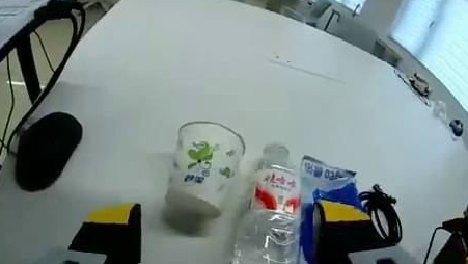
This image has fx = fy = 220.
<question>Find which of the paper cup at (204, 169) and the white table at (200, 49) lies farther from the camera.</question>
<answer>white table</answer>
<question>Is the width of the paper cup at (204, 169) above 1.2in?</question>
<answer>yes</answer>
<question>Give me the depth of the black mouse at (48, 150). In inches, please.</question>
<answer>6.6</answer>
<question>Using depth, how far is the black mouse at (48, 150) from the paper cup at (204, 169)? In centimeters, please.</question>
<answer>16.6</answer>
